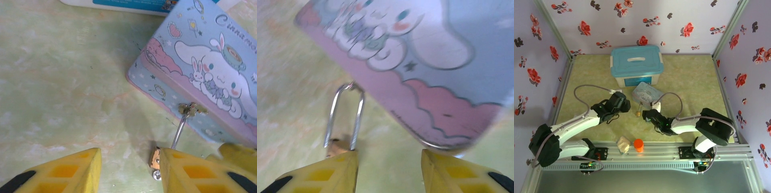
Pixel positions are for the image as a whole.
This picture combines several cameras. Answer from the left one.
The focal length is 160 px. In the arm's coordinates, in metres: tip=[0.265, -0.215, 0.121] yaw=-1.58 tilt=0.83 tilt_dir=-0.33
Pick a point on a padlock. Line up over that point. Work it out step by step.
Padlock: pixel (155, 157)
Going straight down, the gripper lands at: (101, 141)
Gap right in the picture ≈ 0.071 m
Gap up in the picture ≈ -0.019 m
Picture right, in the arm's axes = (cos(yaw), sin(yaw)) = (cos(-1.58), sin(-1.58)) = (-0.009, -1.000)
Picture up, in the arm's axes = (-sin(yaw), cos(yaw)) = (1.000, -0.009)
Move = gap right × picture right + gap up × picture up = 0.071 × (-0.009, -1.000) + (-0.019) × (1.000, -0.009) = (-0.020, -0.071) m
Goal = tip + move = (0.265, -0.215) + (-0.020, -0.071) = (0.245, -0.286) m
Length of the move = √((-0.020)² + (-0.071)²) = 0.074 m
Lined up before moving (within 0.02 m)? 0.074 ≥ 0.02, so no
